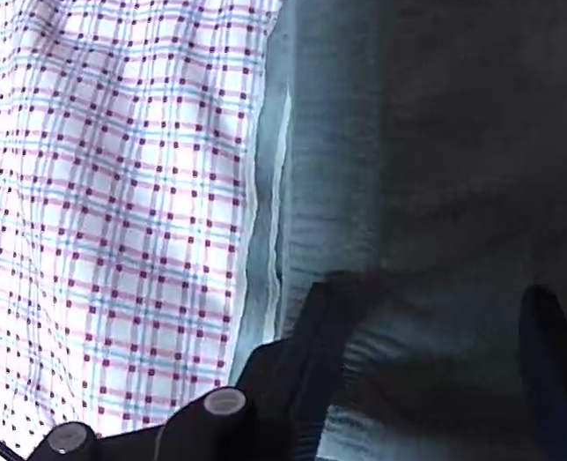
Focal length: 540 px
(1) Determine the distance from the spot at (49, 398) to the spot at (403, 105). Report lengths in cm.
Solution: 13.3 centimetres.
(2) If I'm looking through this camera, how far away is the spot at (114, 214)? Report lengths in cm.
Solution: 14.6 centimetres.
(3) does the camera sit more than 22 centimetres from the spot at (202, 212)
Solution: No.
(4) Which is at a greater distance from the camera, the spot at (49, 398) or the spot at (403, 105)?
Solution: The spot at (49, 398).
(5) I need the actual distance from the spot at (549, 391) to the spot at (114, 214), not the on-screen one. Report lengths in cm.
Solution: 11.6 centimetres.
